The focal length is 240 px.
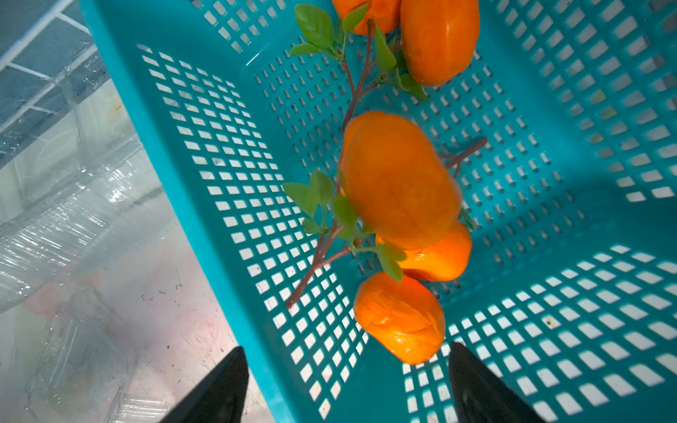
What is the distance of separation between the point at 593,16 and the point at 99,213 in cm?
49.4

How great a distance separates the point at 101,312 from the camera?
1.018ft

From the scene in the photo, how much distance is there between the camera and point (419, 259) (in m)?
0.15

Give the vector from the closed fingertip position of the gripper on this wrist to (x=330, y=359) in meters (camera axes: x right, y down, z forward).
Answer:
(-0.007, 0.037, 0.062)

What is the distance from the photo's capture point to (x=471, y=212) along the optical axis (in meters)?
0.19

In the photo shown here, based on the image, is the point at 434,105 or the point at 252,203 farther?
the point at 434,105

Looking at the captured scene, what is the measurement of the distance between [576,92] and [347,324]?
0.22 metres

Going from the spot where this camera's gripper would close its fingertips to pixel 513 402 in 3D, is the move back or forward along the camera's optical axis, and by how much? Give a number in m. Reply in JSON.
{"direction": "back", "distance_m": 0.030}

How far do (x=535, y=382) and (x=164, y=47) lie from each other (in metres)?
0.31

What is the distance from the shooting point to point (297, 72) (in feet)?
0.73

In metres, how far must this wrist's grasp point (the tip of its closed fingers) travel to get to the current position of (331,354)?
0.07

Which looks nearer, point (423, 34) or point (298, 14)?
point (423, 34)

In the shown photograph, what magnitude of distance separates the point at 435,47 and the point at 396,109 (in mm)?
60

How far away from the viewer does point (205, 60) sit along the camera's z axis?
19.8 cm

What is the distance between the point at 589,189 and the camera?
172mm

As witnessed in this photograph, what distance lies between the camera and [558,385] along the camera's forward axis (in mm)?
122

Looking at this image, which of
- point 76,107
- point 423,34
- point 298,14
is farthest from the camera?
point 76,107

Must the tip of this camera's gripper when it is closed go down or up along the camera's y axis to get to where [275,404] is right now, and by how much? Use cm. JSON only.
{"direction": "down", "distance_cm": 3.6}

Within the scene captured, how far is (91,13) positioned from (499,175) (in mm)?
292

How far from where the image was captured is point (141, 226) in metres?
0.29

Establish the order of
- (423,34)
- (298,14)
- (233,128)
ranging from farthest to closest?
(233,128) > (298,14) > (423,34)

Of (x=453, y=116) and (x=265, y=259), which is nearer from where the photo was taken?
(x=265, y=259)

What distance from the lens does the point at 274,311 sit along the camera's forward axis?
13.8 centimetres

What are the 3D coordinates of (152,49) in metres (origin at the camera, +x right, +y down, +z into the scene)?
(-0.128, -0.107, 0.162)

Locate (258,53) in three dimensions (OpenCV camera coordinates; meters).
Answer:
(-0.078, -0.146, 0.225)

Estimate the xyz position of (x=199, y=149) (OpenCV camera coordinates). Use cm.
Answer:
(-9.1, -4.1, 15.3)

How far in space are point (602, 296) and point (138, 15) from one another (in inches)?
13.32
